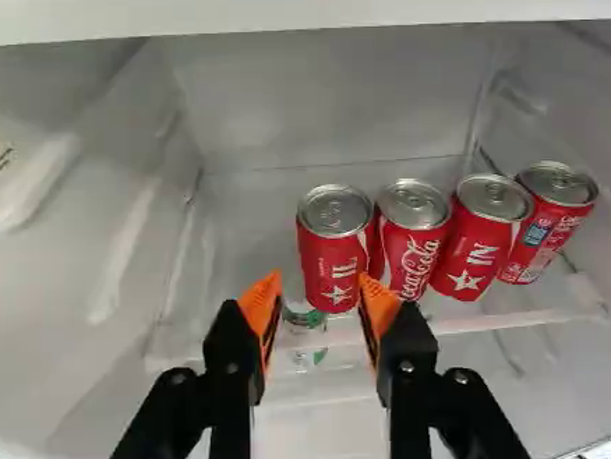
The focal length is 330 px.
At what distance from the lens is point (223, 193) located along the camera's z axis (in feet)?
1.576

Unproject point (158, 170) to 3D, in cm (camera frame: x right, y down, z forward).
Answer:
(-13.9, -5.5, 32.1)

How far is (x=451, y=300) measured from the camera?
297 millimetres

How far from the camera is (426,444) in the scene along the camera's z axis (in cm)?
9.7

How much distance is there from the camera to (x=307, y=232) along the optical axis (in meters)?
0.231

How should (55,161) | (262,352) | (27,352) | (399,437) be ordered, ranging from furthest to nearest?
(55,161) > (27,352) > (262,352) > (399,437)

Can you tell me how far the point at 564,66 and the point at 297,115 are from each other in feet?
0.901

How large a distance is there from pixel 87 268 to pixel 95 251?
13 mm

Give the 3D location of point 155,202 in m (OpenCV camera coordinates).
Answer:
(-0.134, -0.024, 0.304)

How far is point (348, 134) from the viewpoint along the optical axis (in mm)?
433

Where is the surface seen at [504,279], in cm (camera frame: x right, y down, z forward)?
(18.2, 4.6, 29.7)

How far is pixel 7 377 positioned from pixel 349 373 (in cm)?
35.4

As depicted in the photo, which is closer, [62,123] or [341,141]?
[62,123]

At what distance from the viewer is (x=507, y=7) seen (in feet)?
0.367

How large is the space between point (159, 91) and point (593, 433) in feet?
1.774

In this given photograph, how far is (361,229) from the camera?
226 mm

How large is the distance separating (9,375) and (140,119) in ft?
0.705

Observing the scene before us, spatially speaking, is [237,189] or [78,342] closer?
[78,342]

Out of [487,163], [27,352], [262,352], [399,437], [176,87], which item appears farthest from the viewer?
[487,163]

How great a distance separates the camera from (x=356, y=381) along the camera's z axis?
417 mm

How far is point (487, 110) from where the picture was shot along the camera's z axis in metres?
0.413

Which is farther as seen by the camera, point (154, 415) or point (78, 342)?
point (78, 342)

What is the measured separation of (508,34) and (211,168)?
1.282 ft
